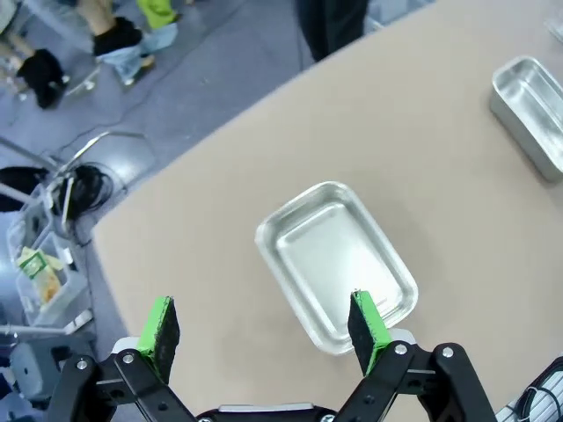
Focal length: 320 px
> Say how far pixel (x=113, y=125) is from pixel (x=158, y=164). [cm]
Approximately 52.5 centimetres
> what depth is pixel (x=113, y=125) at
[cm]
Approximately 177.3 centimetres
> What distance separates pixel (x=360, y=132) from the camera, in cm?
Approximately 43.1 centimetres
